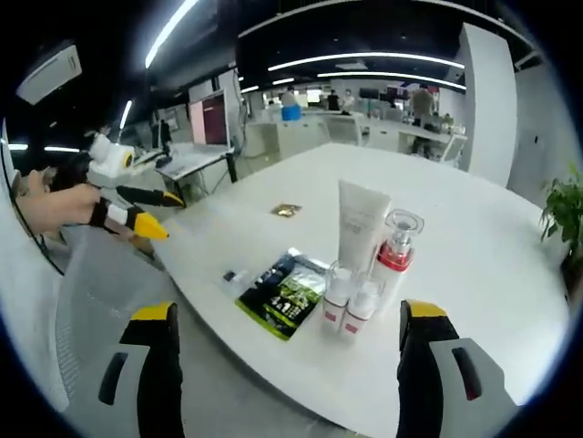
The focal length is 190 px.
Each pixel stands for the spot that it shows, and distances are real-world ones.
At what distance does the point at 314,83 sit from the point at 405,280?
518.6 cm

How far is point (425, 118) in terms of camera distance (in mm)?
2691

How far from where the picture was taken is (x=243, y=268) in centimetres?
36.0

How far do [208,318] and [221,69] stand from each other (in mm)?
669

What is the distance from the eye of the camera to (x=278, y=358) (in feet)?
0.688

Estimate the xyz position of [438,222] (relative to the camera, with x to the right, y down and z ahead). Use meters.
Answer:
(0.401, 0.005, 0.402)

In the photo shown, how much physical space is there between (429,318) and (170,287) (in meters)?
0.414

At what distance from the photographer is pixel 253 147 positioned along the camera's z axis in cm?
354.0

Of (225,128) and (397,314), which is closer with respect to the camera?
(397,314)

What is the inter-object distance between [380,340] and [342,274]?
0.461 feet

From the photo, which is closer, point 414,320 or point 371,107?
point 414,320

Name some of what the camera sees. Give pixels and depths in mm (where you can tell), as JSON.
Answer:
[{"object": "tall white tube", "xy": [360, 226], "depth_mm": 192}, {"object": "small gold-coloured packet", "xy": [286, 209], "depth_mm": 533}, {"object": "green label", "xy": [282, 295], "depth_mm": 297}, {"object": "red collar", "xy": [394, 251], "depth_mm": 173}, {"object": "small clear packet", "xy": [233, 276]}]

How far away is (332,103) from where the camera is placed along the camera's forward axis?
4114 mm

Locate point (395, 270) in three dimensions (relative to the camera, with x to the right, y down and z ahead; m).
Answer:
(0.110, 0.051, 0.171)

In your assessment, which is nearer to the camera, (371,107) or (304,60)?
(304,60)

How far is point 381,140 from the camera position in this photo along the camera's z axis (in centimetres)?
203.3

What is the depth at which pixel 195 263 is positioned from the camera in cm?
38.3

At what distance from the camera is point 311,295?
0.953ft
